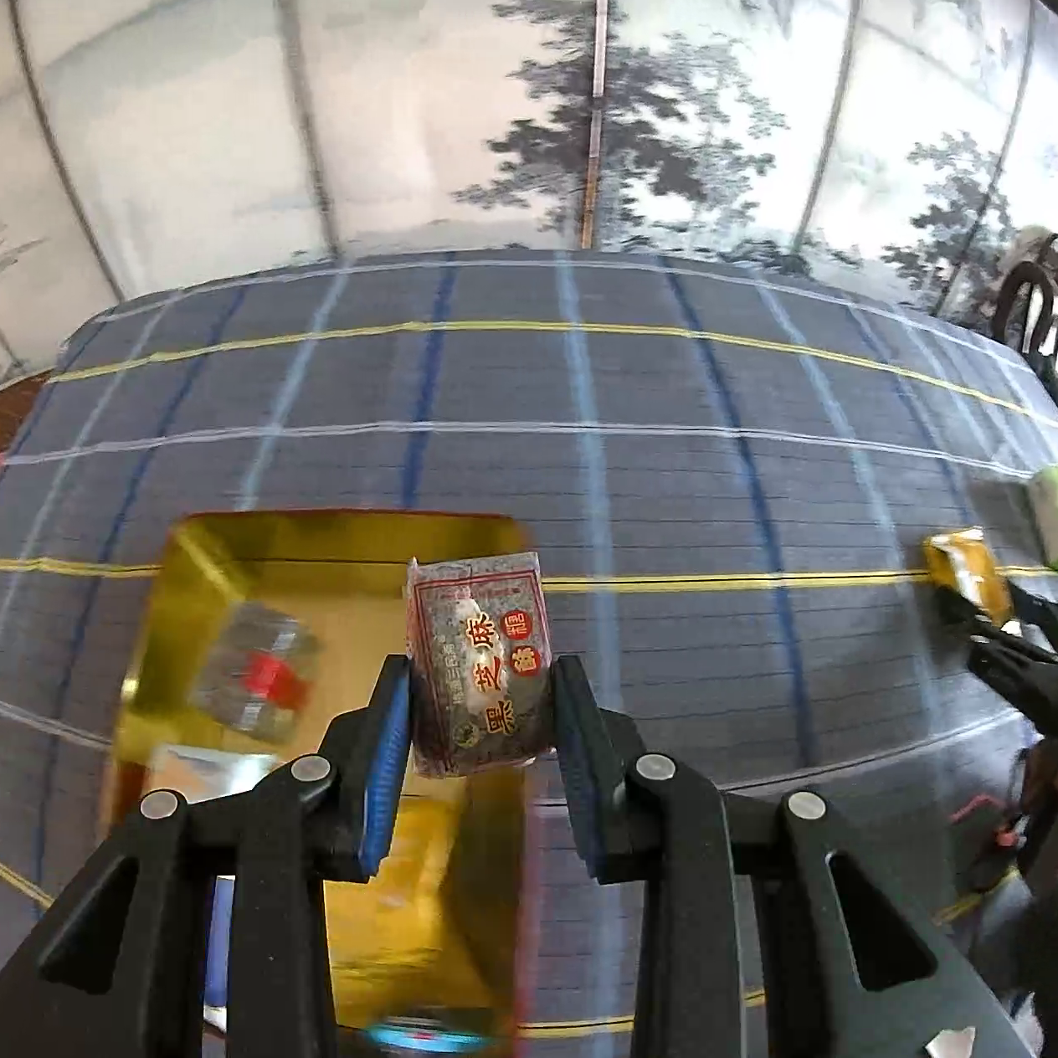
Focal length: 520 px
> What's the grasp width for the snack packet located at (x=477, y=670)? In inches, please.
Approximately 1.2 inches
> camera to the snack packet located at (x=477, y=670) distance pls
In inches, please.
Approximately 4.3 inches
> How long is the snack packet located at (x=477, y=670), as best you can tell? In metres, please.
Approximately 0.048 metres
